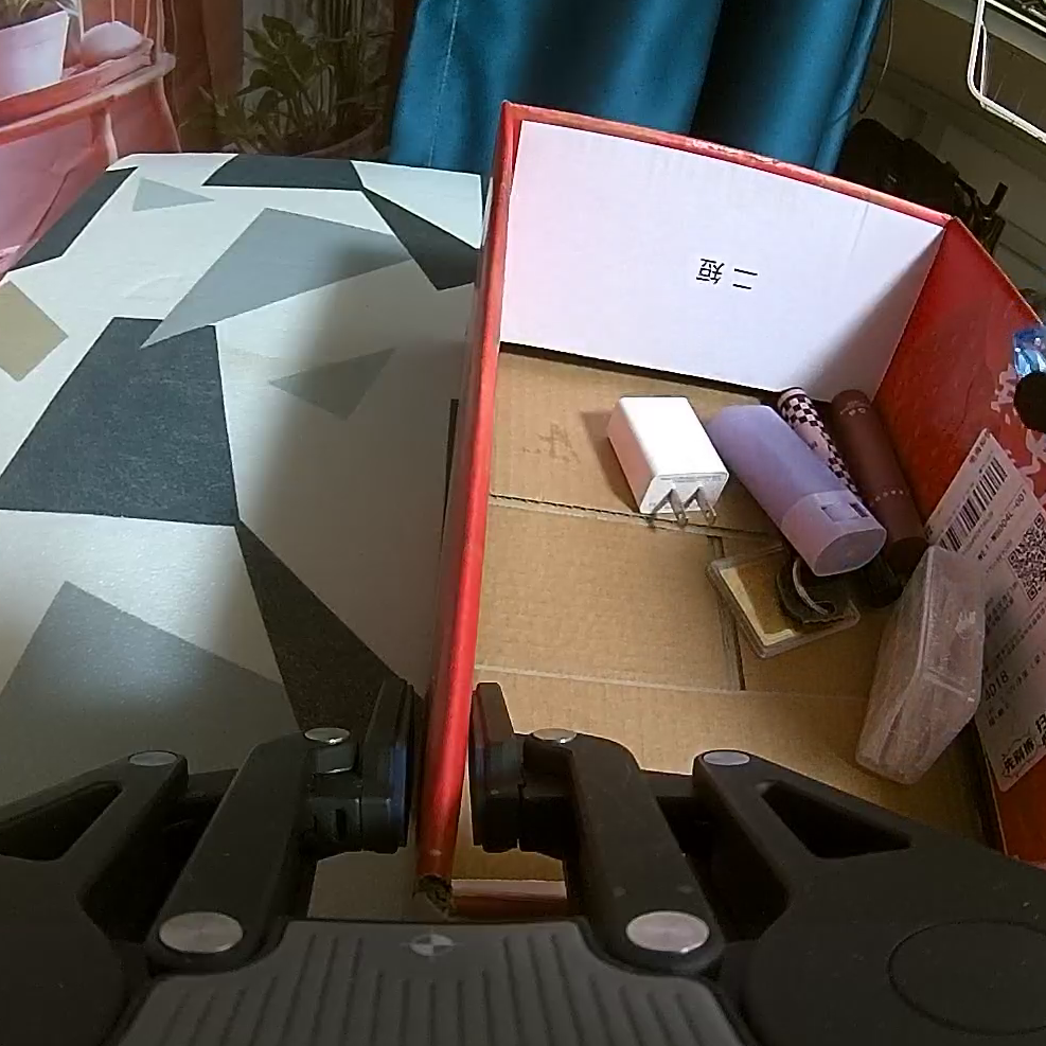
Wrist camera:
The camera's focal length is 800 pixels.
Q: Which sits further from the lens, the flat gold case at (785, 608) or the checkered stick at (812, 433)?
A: My answer is the checkered stick.
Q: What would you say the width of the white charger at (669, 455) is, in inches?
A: 1.5in or so.
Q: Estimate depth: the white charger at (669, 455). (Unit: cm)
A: Roughly 29.6cm.
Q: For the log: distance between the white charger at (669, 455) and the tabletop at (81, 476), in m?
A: Roughly 0.232m in a straight line.
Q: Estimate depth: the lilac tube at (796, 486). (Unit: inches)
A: Looks like 11.1in.
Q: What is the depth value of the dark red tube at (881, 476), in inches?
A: Roughly 11.6in.
